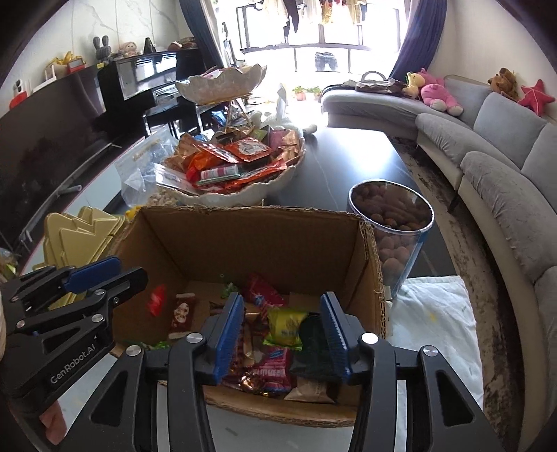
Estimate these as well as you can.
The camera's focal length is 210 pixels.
Guess how far the spot at pixel [177, 116] is from the lens. In m, please.
=> 1.551 metres
Guess how far the spot at pixel [415, 314] is from the lens. In m, please.
=> 0.240 metres
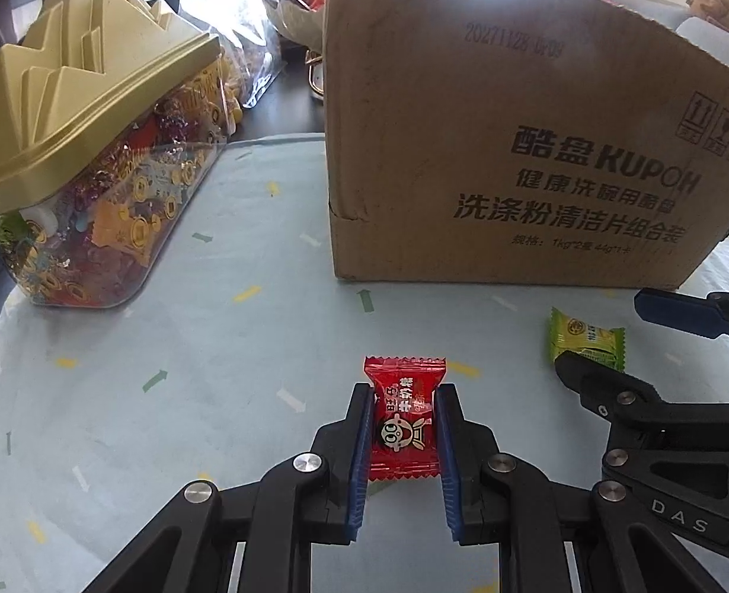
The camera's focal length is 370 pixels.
Guess how far the spot at pixel [163, 328] is from the lens. In m, please.
=> 0.168 metres
Guess how far the spot at pixel [262, 280] is from the lens. In m, please.
=> 0.187 metres
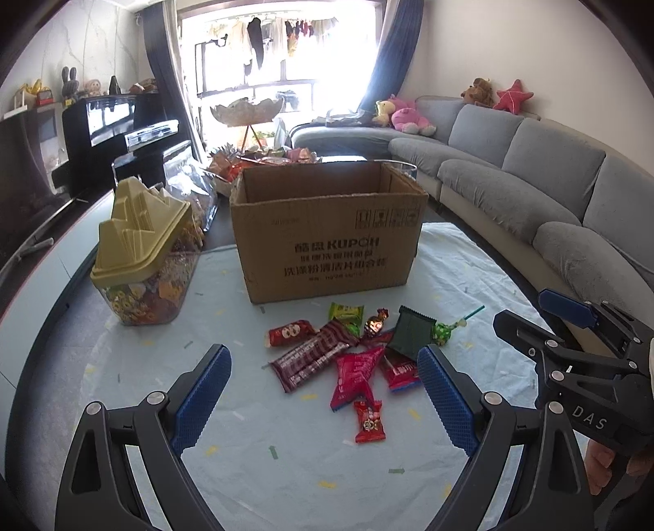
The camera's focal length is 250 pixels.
Guess how far the spot at pixel [282, 91] is from the lens. In m, please.
=> 3.178 metres
Guess how far the spot at pixel [194, 85] is from the lens. In m, please.
=> 2.678 metres
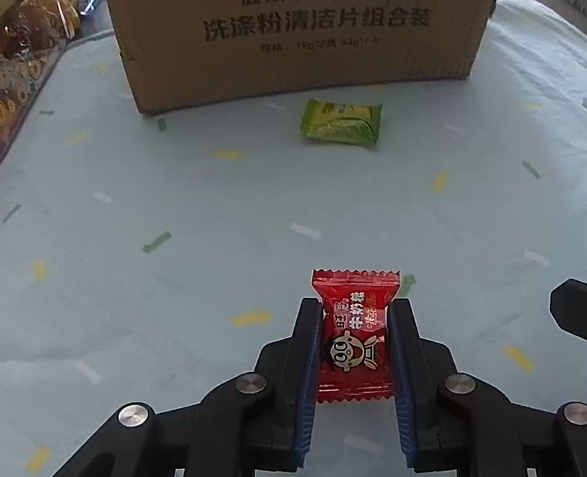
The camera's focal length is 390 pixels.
Guess how far the spot at pixel [415, 244] is from the lens. In m, please.
=> 0.171 metres
Guess how far the spot at pixel [298, 346] is from the lens. In m, please.
=> 0.101 metres
